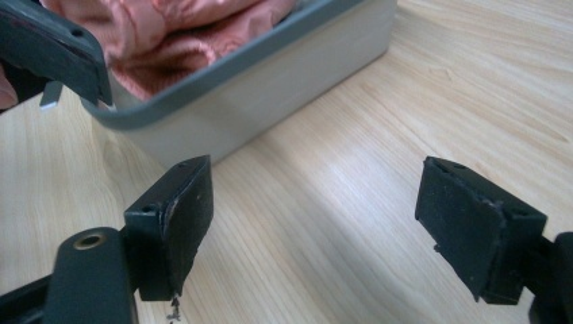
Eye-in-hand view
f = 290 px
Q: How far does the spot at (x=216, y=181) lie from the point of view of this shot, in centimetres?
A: 23.9
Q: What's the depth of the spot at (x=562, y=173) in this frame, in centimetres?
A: 19.2
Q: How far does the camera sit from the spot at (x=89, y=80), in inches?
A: 3.8
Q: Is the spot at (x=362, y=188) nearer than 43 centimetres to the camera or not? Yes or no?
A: Yes
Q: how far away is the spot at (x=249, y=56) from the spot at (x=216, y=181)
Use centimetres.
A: 10.4
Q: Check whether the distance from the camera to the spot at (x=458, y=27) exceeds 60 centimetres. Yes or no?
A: No
